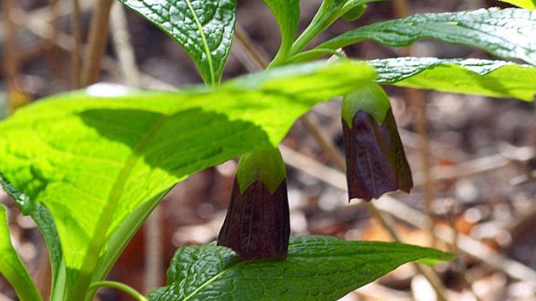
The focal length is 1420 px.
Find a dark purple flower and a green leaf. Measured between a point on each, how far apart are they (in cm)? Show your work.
Dark purple flower: at (373, 146), depth ≈ 25.5 cm
Green leaf: at (146, 148), depth ≈ 22.2 cm
Offset across the image ≈ 4.0 cm
Depth offset = 25.5 − 22.2 = 3.3 cm
Straight-line distance = √(offset across the image² + depth offset²) = √(4.0² + 3.3²) = 5.2 cm
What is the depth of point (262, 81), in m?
0.201
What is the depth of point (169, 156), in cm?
22.6
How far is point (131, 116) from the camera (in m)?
0.213
